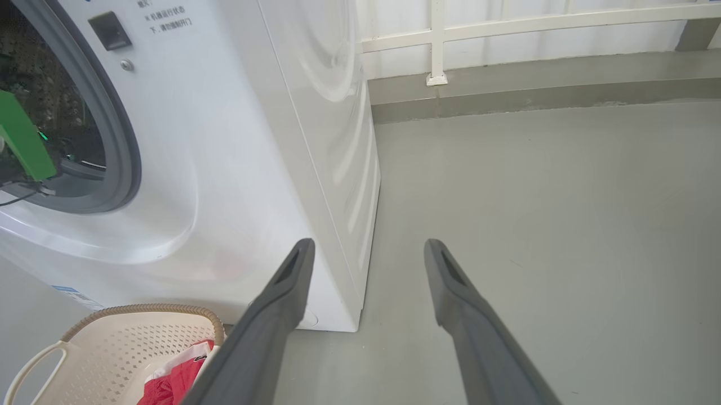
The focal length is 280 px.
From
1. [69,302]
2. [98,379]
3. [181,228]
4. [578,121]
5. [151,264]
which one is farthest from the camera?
[578,121]

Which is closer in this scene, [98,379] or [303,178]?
[303,178]

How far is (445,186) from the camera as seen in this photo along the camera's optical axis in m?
0.659

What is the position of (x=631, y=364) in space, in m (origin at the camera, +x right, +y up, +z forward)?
(0.361, -0.215, 0.343)

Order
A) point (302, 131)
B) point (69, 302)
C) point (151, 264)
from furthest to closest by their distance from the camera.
point (69, 302) → point (151, 264) → point (302, 131)

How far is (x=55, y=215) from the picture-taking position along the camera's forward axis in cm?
33.9

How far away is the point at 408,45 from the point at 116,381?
40.15 inches

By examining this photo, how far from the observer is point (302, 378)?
0.411 metres

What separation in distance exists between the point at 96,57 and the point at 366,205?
0.397m

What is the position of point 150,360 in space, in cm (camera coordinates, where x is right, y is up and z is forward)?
(-36.2, -27.6, 46.6)

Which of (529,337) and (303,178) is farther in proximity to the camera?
(529,337)

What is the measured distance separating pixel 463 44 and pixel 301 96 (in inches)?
35.11

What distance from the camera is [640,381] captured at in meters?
0.327

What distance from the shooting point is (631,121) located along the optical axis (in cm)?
70.4

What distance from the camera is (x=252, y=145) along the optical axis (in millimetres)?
201

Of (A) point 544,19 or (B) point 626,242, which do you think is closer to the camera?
(B) point 626,242

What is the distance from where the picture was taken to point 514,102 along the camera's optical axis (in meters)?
0.818

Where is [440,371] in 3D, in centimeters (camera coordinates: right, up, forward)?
(11.6, -24.0, 38.4)

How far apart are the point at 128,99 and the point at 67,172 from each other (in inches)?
9.75

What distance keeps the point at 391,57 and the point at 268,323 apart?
0.984 m

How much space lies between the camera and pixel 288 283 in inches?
2.95

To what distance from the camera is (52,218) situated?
0.344 metres

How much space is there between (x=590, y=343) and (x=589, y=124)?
0.621 metres
